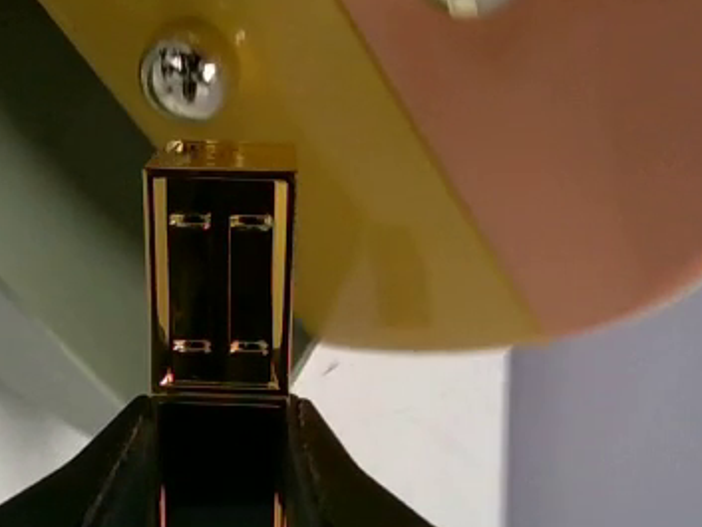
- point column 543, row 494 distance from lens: 52.2 centimetres.
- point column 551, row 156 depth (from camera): 16.9 centimetres.
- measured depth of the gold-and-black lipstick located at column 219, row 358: 13.0 centimetres.
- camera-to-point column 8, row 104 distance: 25.7 centimetres.
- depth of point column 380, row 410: 43.2 centimetres.
